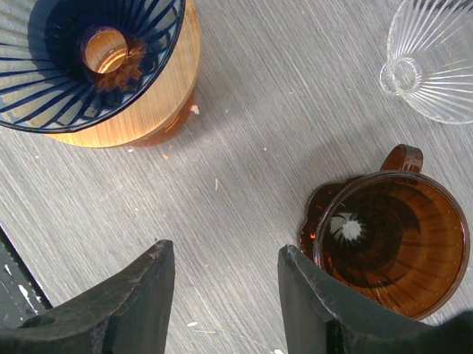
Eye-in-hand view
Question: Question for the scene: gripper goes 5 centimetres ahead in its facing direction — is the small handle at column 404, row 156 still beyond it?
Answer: yes

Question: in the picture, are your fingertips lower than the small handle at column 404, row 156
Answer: yes

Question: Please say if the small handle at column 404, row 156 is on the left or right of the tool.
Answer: right

